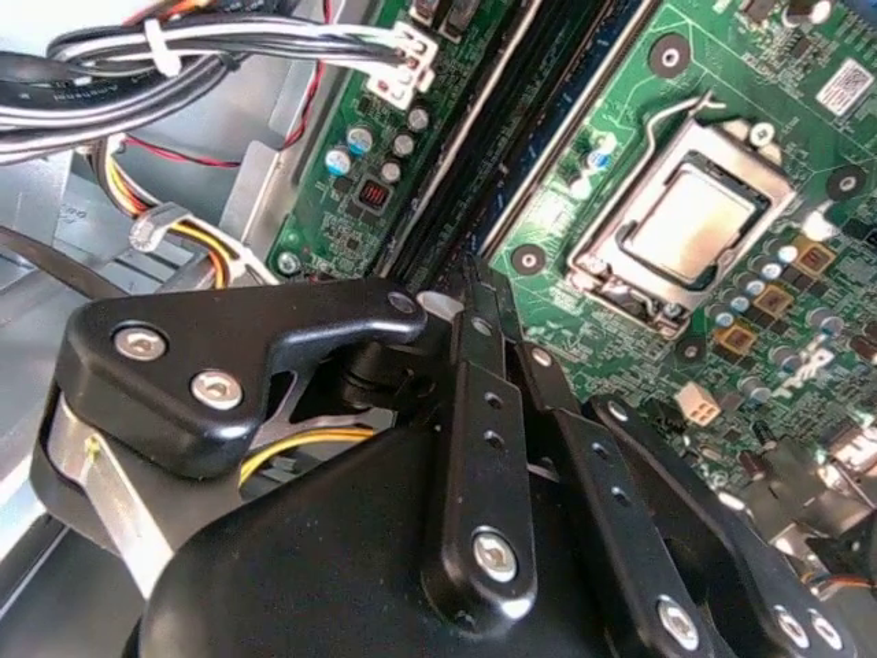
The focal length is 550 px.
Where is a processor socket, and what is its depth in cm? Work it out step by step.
Position in the image: (692, 226)
Endpoints: (610, 306), (746, 144)
Span in the image = √((746 − 610)² + (306 − 144)²) = 212 px
Physical span ≈ 6.7 cm
Depth = focal length × physical span ÷ span in the image = 550 × 6.7 ÷ 212 = 17.4 cm
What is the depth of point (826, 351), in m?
0.207
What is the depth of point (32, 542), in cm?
14.9
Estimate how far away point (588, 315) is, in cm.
20.3
